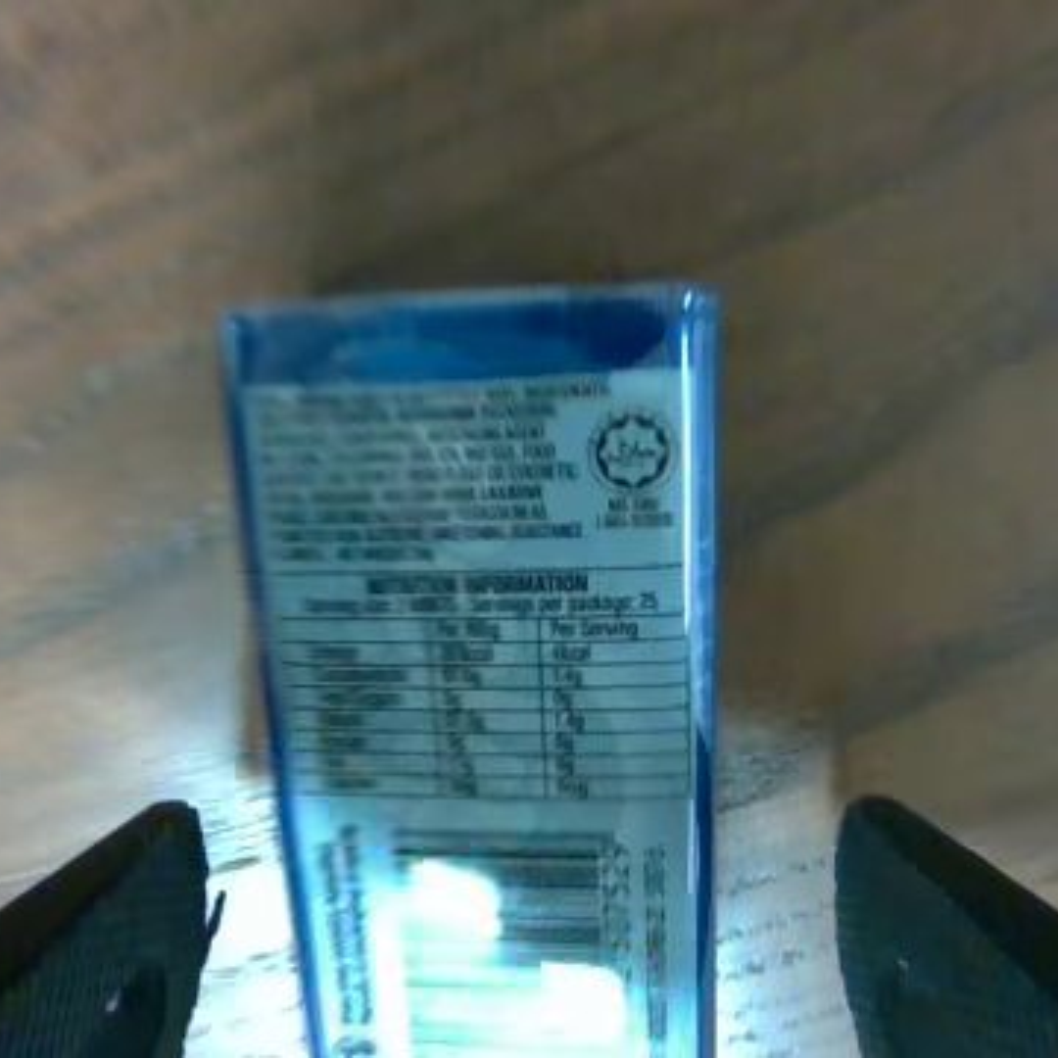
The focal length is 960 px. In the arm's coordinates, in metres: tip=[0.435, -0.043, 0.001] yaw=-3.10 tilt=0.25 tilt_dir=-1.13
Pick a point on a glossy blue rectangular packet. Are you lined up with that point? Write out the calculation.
Glossy blue rectangular packet: at (471, 648)
Where the gripper would land: (506, 874)
Gap right in the picture ~ -0.002 m
Gap up in the picture ~ 0.029 m
Picture right, in the arm's axes = (cos(yaw), sin(yaw)) = (cos(-3.10), sin(-3.10)) = (-0.999, -0.042)
Picture up, in the arm's axes = (-sin(yaw), cos(yaw)) = (0.042, -0.999)
Move = gap right * picture right + gap up * picture up = -0.002 * (-0.999, -0.042) + 0.029 * (0.042, -0.999) = (0.003, -0.029) m
Goal = tip + move = (0.435, -0.043) + (0.003, -0.029) = (0.438, -0.072) m
Length of the move = sqrt(0.003**2 + (-0.029)**2) = 0.029 m
Lined up (within 0.02 m)? 0.029 >= 0.02, so no
